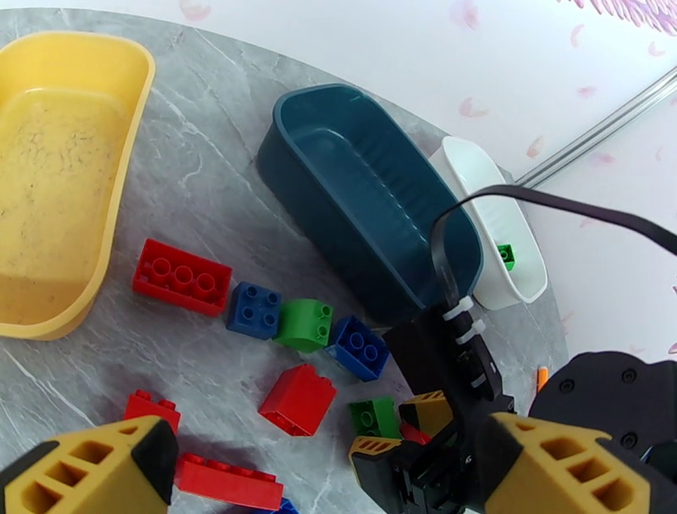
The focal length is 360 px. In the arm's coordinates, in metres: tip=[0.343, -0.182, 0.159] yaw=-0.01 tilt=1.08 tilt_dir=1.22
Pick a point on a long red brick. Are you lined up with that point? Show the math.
Long red brick: at (182, 276)
Where the gripper would land if it went straight down: (204, 433)
Error right in the picture ≈ -0.031 m
Error up in the picture ≈ 0.099 m
Picture right, in the arm's axes = (cos(yaw), sin(yaw)) = (cos(-0.01), sin(-0.01)) = (1.000, -0.010)
Picture up, in the arm's axes = (-sin(yaw), cos(yaw)) = (0.010, 1.000)
Move = error right × picture right + error up × picture up = -0.031 × (1.000, -0.010) + 0.099 × (0.010, 1.000) = (-0.030, 0.099) m
Goal = tip + move = (0.343, -0.182) + (-0.030, 0.099) = (0.313, -0.083) m
Distance to move = √((-0.030)² + 0.099²) = 0.103 m
Lined up (within 0.02 m)? 0.103 ≥ 0.02, so no
